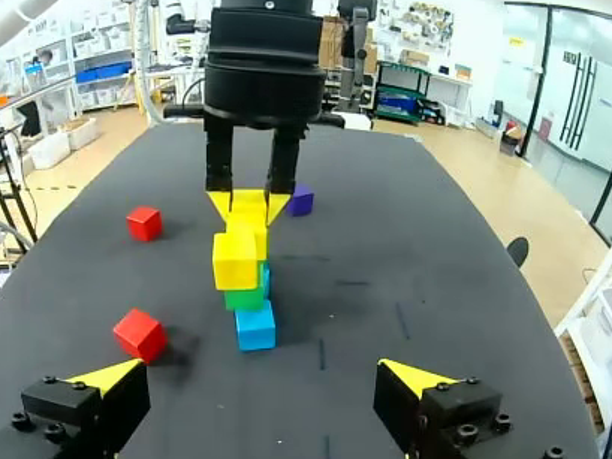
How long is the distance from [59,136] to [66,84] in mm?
974

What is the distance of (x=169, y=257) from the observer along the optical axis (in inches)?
12.88

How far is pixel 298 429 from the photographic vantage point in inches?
7.67

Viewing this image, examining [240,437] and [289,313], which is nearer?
[240,437]

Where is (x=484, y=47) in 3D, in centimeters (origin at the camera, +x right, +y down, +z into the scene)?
(295.8, -299.5, 391.6)

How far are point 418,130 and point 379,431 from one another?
400.3 centimetres

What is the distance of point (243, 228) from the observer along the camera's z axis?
0.24 m

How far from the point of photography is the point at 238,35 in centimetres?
16.0

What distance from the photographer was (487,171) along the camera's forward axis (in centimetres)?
293.6

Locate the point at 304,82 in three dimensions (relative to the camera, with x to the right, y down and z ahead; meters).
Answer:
(0.001, -0.075, 0.151)

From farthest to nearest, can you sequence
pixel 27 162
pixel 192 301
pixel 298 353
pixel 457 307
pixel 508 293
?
1. pixel 27 162
2. pixel 508 293
3. pixel 457 307
4. pixel 192 301
5. pixel 298 353

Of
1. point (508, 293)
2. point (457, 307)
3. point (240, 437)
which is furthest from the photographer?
point (508, 293)

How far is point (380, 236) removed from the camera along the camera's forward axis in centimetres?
40.0

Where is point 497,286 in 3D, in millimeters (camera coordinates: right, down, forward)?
(245, 66, 344)

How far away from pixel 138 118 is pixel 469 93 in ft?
16.02

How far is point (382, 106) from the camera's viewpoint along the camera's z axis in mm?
3875

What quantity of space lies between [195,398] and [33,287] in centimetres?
24.2

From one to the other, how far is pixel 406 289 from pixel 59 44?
17.255 ft

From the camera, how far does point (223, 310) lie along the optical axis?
279mm

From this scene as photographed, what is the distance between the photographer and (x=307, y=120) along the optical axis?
0.16 m

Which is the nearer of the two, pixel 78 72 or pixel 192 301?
pixel 192 301

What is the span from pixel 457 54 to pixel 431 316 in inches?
206.17
